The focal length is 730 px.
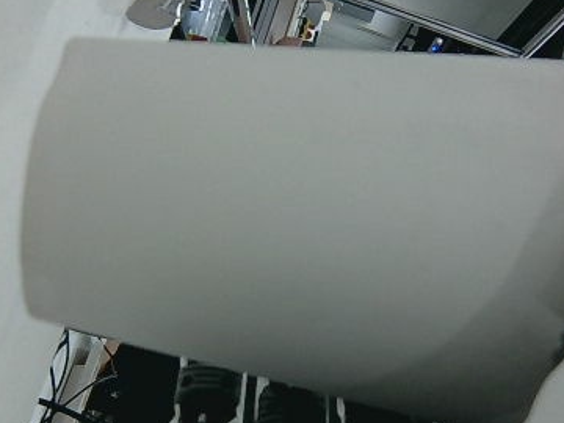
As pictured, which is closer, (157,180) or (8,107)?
(157,180)

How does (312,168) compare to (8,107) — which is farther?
(8,107)

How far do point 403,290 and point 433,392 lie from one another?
0.020m

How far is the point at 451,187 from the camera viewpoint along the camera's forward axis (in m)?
0.103

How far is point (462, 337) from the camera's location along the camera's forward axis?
0.106 metres

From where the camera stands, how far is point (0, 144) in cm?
25.5

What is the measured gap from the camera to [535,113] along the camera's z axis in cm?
10.5

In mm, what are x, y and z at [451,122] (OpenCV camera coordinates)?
(25, -13, 106)

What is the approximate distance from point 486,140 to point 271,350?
47 millimetres

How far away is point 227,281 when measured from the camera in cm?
11.1

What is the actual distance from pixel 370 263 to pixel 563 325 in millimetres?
30

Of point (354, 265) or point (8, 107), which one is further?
point (8, 107)

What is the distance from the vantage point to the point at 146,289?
115 mm

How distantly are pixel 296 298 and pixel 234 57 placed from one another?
4.2cm

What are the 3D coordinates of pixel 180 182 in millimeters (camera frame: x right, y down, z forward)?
(-15, -4, 111)

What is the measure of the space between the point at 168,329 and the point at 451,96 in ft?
0.193

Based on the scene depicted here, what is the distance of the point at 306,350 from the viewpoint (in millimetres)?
114

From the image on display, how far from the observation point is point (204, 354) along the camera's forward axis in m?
0.123

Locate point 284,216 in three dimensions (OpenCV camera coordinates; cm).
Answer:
(0.0, 0.1, 10.7)

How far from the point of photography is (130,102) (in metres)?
0.118
